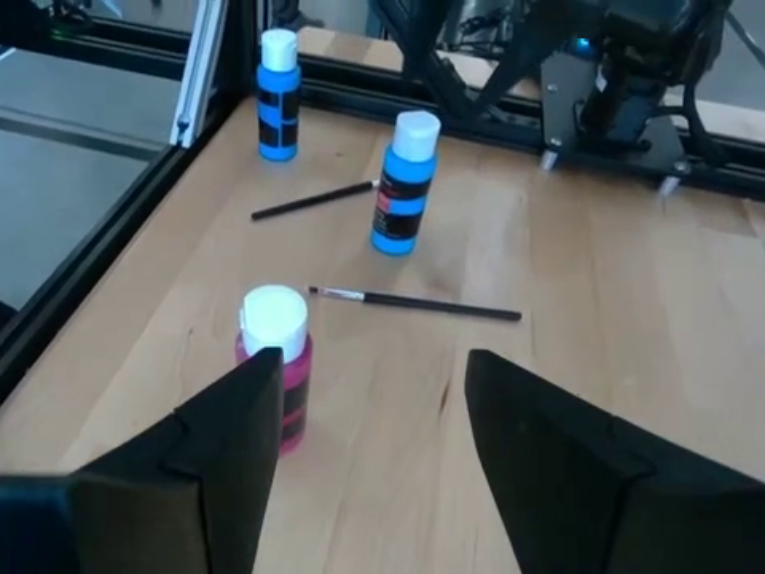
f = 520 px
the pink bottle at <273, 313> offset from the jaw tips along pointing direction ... 9.2 cm.
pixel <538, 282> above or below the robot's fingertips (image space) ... Above.
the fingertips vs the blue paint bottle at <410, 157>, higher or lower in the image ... Lower.
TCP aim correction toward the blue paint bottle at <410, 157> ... Right: 3.7 cm, then up: 1.6 cm.
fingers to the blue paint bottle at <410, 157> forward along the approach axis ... 23.1 cm.
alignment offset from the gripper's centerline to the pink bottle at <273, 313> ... Left: 3.4 cm, then down: 2.8 cm.
